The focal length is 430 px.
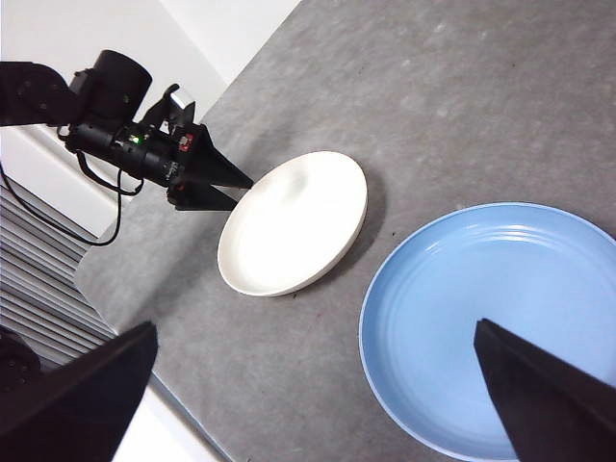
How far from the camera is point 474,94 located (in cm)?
48.5

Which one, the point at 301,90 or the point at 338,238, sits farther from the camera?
the point at 301,90

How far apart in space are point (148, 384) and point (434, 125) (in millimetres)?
438

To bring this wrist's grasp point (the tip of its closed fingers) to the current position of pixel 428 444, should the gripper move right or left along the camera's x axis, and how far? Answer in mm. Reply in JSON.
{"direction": "right", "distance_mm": 73}

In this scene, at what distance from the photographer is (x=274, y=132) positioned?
666 mm

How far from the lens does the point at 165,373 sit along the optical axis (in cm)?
49.1

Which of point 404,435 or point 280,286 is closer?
point 404,435

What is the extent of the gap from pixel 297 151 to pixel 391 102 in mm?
142

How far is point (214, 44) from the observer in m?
1.327

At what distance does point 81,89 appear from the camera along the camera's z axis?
42.4 centimetres

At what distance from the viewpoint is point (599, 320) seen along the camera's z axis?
0.294 metres

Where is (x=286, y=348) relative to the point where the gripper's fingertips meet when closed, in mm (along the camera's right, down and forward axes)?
(-30, 86, 299)

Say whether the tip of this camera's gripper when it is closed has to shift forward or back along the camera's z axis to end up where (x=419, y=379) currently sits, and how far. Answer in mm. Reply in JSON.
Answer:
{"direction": "forward", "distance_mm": 209}

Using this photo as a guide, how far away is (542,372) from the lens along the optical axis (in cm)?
9.1

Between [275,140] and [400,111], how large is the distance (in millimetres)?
203

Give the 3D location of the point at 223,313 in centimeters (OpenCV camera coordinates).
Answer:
(-10.6, 9.6, 49.8)

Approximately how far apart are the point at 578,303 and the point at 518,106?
22.4 cm

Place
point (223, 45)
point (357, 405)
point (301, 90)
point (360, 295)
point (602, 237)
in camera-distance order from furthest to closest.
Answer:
point (223, 45) > point (301, 90) > point (360, 295) > point (357, 405) > point (602, 237)

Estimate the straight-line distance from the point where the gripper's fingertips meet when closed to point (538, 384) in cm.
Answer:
5.6

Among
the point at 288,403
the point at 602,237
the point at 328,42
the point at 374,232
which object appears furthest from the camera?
the point at 328,42

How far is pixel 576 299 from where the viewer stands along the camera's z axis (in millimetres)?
309

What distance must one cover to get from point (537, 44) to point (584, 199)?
0.222 m

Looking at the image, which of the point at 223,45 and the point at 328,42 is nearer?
the point at 328,42

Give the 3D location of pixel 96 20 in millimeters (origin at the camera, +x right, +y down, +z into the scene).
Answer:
(-583, -558, 1161)

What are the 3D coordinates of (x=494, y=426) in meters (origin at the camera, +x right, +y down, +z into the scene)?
(0.118, 0.131, 0.290)

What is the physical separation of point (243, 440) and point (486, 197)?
31.1 cm

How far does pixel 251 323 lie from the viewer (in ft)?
1.531
